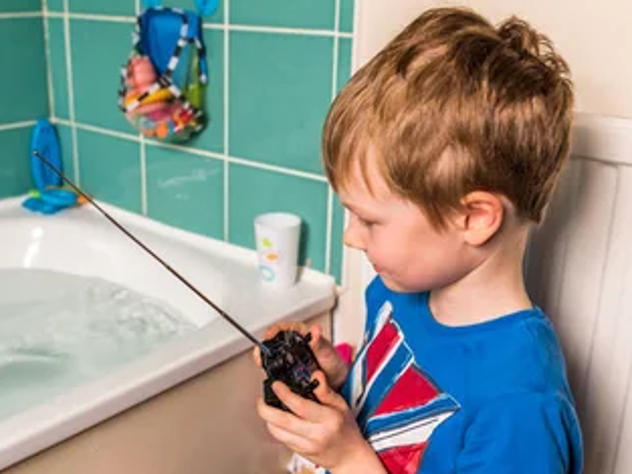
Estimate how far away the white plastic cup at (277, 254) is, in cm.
130.5
